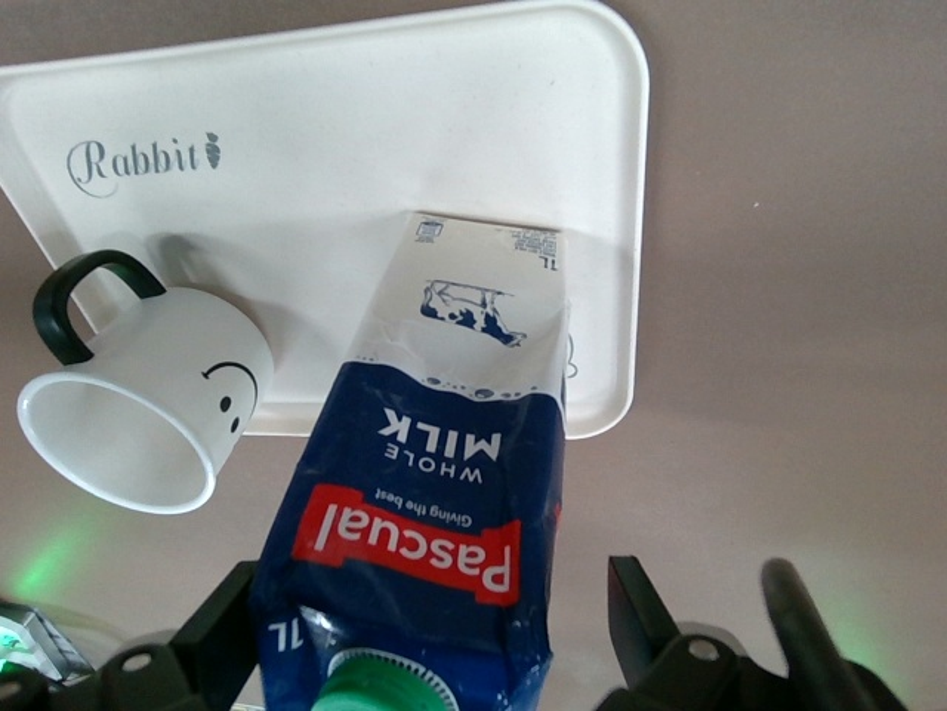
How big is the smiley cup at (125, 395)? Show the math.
Actual span: about 11.5 cm
Edges: (82, 488), (176, 287)
Apparent span = sqrt((176 - 82)^2 + (488 - 287)^2) = 222 px
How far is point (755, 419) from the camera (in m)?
0.32
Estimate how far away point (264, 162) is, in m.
0.27
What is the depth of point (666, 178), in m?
0.25
